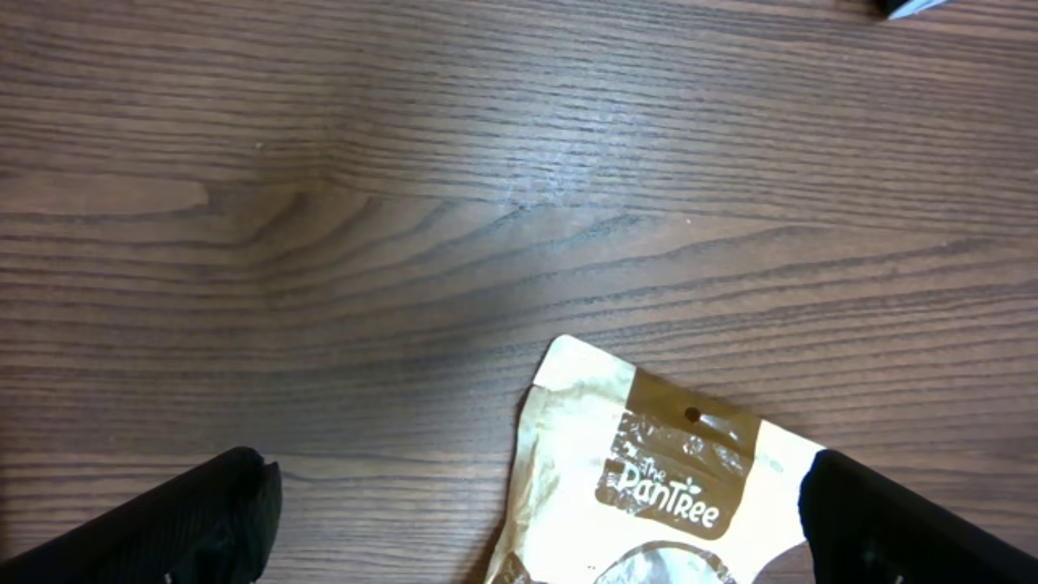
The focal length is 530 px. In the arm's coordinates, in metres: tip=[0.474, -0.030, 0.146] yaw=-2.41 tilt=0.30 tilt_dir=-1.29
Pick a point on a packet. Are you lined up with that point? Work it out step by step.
Packet: pixel (654, 489)
Spot straight below the gripper: (475, 306)
Offset right in the image: about 0.080 m
Offset up in the image: about -0.083 m
Image right, in the arm's axes = (cos(yaw), sin(yaw)) = (cos(-2.41), sin(-2.41)) = (-0.744, -0.668)
Image up, in the arm's axes = (-sin(yaw), cos(yaw)) = (0.668, -0.744)
Move = offset right * image right + offset up * image up = 0.080 * (-0.744, -0.668) + (-0.083) * (0.668, -0.744) = (-0.115, 0.008) m
Goal = tip + move = (0.474, -0.030) + (-0.115, 0.008) = (0.359, -0.022) m
Length of the move = sqrt((-0.115)^2 + 0.008^2) = 0.115 m
Lined up (within 0.02 m)? 0.115 >= 0.02, so no
